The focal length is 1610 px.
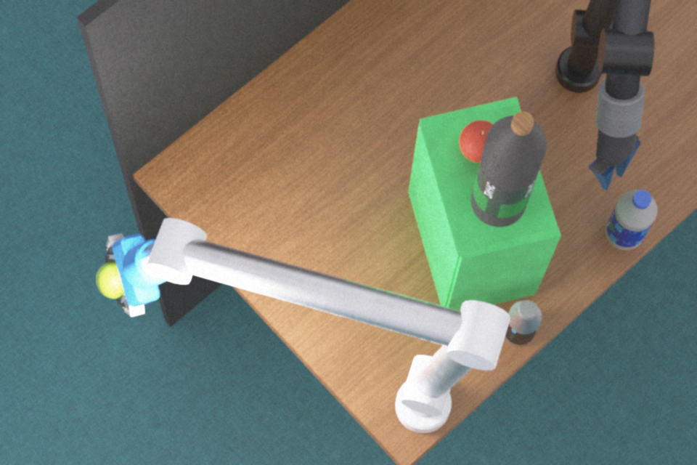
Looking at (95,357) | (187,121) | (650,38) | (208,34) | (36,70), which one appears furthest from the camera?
(36,70)

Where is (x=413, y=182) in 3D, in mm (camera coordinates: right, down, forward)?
(112, -87, 2790)

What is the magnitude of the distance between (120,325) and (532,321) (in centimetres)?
135.2

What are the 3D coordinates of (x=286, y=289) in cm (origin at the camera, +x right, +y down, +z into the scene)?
(-9.0, 8.3, 234.9)

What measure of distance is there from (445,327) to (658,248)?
1682 mm

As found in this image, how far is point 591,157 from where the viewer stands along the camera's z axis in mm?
2906

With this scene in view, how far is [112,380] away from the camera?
3.698 m

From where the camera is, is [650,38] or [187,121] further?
[187,121]

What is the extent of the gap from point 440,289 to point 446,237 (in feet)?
0.670

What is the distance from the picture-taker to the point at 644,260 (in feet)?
12.554

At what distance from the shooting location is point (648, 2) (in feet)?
7.536

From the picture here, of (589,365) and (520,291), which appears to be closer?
(520,291)

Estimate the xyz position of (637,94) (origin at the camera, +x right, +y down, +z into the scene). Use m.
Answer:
(0.419, -0.201, 2.344)

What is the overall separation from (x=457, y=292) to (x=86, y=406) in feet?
4.259

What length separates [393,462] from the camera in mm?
3648

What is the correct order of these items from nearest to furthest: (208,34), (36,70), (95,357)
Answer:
(208,34), (95,357), (36,70)

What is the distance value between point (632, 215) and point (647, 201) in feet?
0.128

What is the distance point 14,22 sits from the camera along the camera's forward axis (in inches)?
157.57

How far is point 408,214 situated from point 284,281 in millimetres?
558

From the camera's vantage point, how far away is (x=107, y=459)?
3.635m

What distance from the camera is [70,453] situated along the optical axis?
143.24 inches

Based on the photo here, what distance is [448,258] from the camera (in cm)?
261.3

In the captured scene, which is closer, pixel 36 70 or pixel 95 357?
pixel 95 357
